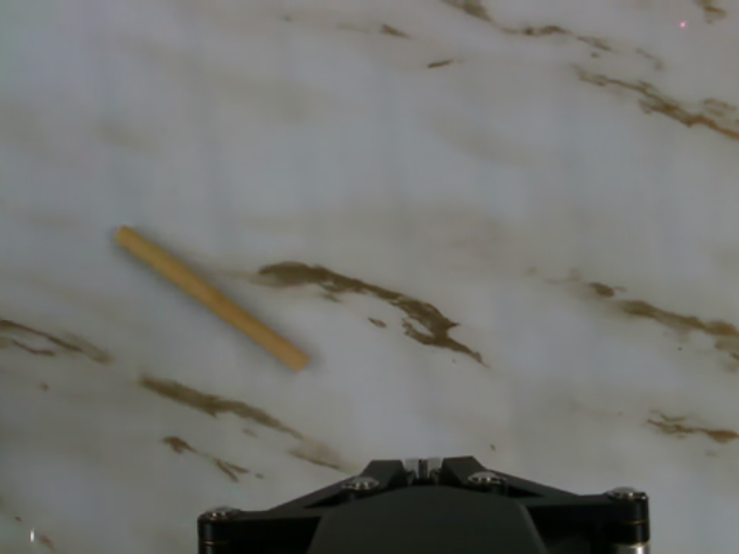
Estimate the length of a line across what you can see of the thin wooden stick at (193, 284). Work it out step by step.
True size ≈ 10.2 cm
Endpoints: (117, 230), (305, 364)
Size in the image = √((305 - 117)² + (364 - 230)²) = 231 px
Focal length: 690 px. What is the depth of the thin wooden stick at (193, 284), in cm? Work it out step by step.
Distance from the camera = focal length × true size / size in the image = 690 × 10.2 / 231 = 30.5 cm
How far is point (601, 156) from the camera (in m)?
0.31
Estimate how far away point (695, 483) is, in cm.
32.7
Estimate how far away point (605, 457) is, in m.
0.33
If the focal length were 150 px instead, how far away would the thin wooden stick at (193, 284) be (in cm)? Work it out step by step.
Distance from the camera = focal length × true size / size in the image = 150 × 10.2 / 231 = 6.6 cm
